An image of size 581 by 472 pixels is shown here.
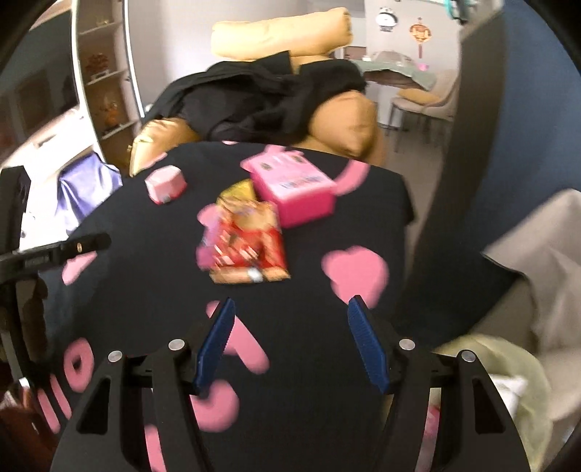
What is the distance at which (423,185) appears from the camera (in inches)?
52.91

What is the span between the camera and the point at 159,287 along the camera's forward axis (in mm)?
208

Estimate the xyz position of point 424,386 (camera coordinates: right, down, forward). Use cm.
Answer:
(4.1, 4.3, 4.9)

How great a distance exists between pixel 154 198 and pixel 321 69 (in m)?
0.43

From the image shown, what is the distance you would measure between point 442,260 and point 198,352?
1.500 ft

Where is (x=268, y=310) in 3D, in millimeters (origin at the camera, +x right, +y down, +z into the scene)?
(-20, 59, 194)

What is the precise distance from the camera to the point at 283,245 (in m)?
0.25

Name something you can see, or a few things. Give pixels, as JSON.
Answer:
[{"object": "bag", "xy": [508, 385]}]

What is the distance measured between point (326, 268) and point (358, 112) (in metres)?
0.35

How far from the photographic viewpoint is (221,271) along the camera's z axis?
20.6 cm

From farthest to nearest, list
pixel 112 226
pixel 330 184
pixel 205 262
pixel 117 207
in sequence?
pixel 117 207 > pixel 112 226 > pixel 330 184 > pixel 205 262

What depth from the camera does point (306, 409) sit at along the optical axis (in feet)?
0.44

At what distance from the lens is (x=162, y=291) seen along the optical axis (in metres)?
0.20

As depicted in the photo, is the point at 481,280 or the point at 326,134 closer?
the point at 481,280

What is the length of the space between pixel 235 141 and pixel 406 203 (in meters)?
0.38

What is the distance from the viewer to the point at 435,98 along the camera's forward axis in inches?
50.55

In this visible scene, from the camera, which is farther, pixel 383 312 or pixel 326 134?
pixel 326 134

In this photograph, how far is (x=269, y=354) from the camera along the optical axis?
16.6 centimetres
